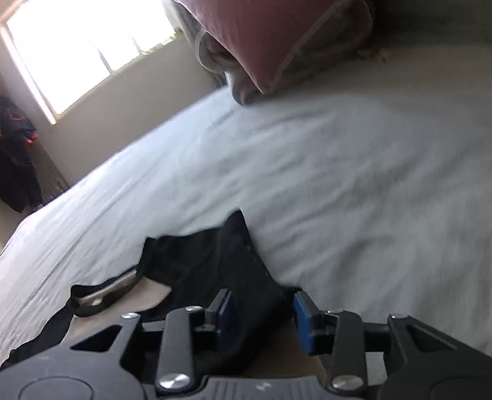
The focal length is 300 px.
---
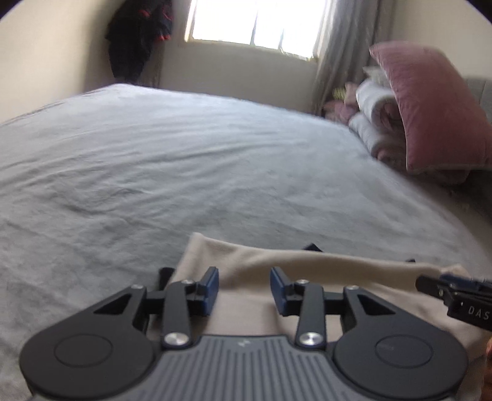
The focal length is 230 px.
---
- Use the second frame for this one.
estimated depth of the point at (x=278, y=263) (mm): 179
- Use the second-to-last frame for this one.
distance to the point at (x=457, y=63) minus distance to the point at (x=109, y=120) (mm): -1823
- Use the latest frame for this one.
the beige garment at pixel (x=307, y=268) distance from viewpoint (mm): 182
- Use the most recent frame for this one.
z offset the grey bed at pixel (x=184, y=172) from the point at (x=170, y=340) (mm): 272
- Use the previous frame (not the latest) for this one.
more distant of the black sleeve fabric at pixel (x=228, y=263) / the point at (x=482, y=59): point at (x=482, y=59)
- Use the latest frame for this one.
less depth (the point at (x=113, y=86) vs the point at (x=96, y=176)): point at (x=96, y=176)
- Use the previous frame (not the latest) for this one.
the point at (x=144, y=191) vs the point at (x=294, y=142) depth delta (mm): 183
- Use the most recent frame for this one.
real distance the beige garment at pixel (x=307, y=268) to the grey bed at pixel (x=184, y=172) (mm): 233
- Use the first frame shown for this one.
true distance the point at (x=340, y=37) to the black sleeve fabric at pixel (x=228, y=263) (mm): 704
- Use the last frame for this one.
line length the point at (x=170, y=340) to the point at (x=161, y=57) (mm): 2551
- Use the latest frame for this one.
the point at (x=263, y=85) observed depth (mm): 1956
